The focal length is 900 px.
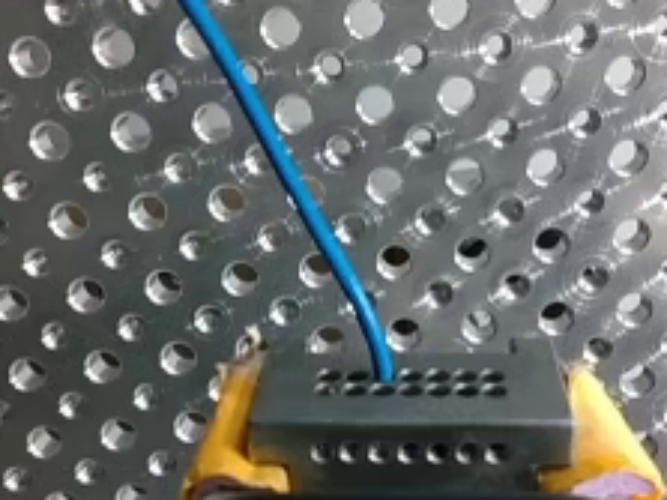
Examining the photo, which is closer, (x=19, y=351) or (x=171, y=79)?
(x=171, y=79)

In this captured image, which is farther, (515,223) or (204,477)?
(515,223)

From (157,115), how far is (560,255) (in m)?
0.106

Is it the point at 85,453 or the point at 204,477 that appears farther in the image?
the point at 85,453

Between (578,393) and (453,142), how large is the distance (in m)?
0.108

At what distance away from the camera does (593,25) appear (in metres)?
0.211

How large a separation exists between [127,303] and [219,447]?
127 mm

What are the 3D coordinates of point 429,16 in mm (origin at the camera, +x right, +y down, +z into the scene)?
(23, -55, 213)

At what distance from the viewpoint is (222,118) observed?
0.223 m

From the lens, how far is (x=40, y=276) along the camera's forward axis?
23.7 centimetres

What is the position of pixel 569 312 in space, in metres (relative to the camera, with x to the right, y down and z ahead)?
(0.062, 0.016, 0.231)

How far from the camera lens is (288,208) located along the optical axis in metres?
0.228

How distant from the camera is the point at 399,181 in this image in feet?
0.735

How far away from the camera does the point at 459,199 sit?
224 mm

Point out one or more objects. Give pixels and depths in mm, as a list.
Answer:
- connector [411, 399]: 116 mm

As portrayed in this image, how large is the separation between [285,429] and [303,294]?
0.395 ft

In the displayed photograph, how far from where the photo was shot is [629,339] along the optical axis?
231mm

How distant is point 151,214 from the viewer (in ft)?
0.760
